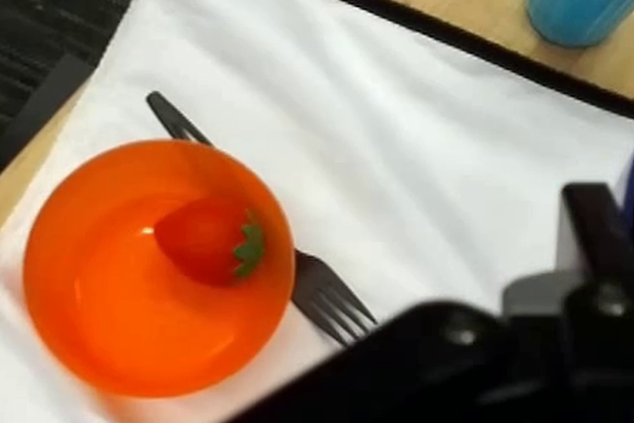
(1) What depth would a depth sensor at the camera report for the orange bowl?
A. 497 millimetres
B. 270 millimetres
Solution: A. 497 millimetres
(2) Could you tell me the width of the red strawberry?
A. 44 millimetres
B. 73 millimetres
Solution: A. 44 millimetres
(3) 150 millimetres: is the orange bowl wider than that?
A. No
B. Yes
Solution: A. No
(4) Find the depth of the red strawberry.
A. 160 millimetres
B. 490 millimetres
C. 280 millimetres
Solution: B. 490 millimetres
(5) What depth does the camera see the white cloth at?
A. 2357 millimetres
B. 275 millimetres
C. 563 millimetres
D. 1152 millimetres
Solution: C. 563 millimetres
